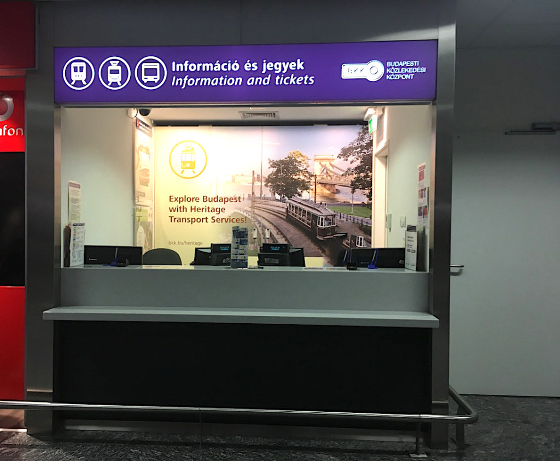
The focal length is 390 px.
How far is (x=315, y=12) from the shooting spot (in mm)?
2920

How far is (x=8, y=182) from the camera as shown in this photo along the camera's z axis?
3307 mm

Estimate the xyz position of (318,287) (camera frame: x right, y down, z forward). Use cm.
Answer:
(29, 43, 296)

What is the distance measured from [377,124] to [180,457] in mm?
4381

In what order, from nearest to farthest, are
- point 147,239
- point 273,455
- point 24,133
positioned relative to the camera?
point 273,455, point 24,133, point 147,239

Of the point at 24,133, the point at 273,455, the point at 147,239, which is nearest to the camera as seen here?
the point at 273,455

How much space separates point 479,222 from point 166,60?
3.11m

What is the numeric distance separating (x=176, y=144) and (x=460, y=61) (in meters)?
3.90

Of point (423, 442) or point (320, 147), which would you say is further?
point (320, 147)

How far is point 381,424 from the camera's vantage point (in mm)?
2887

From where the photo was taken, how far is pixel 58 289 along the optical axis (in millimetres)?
3061

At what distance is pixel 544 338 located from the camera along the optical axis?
3699 millimetres

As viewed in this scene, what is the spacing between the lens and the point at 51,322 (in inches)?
117

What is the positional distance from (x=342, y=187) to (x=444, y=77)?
112 inches

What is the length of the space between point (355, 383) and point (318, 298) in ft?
2.21

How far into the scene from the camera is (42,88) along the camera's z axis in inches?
118

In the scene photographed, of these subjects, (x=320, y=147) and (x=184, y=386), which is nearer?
(x=184, y=386)

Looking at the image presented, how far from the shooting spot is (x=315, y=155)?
18.8 feet

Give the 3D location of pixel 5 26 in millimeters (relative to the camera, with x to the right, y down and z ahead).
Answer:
(-2061, -1533, 2961)

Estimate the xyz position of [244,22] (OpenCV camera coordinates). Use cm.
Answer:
(-26, -156, 295)

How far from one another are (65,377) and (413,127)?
3.58 metres

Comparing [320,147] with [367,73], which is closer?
[367,73]

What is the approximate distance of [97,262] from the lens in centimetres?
332
